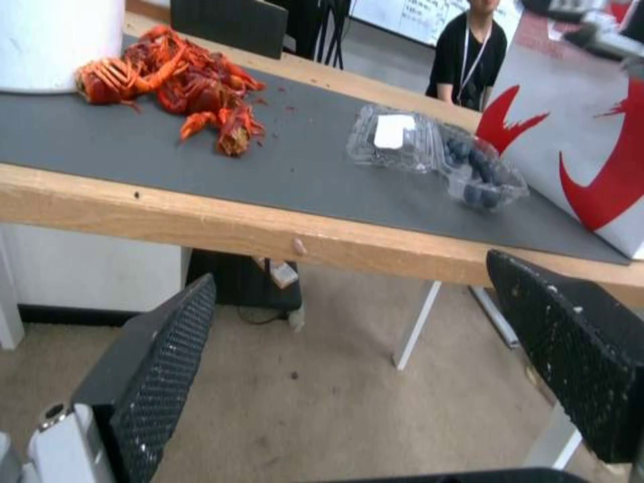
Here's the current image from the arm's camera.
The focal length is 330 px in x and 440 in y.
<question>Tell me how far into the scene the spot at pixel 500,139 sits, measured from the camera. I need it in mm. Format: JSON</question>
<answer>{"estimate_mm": 537}</answer>
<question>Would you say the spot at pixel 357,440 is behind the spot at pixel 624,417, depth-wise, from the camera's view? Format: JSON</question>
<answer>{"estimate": true}</answer>
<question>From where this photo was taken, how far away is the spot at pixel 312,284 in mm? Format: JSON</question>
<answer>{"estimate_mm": 1503}</answer>
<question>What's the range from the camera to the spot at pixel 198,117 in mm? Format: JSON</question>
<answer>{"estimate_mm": 325}</answer>
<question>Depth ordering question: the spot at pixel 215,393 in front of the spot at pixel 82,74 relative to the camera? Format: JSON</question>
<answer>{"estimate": false}</answer>
